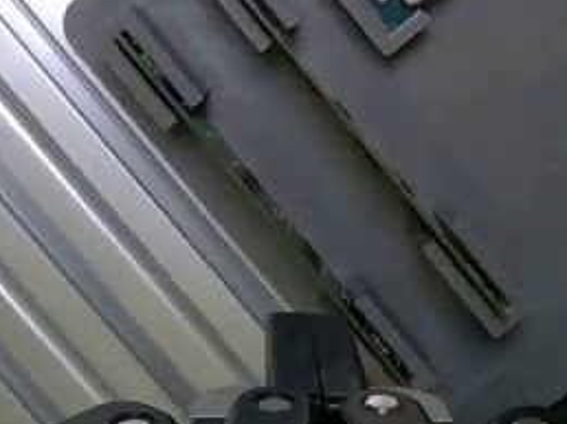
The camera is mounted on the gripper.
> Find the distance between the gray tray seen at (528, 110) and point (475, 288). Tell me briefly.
That's roughly 59 mm.
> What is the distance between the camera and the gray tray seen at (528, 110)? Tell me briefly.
Close to 277 mm.
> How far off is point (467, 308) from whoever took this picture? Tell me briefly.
Its depth is about 288 mm.
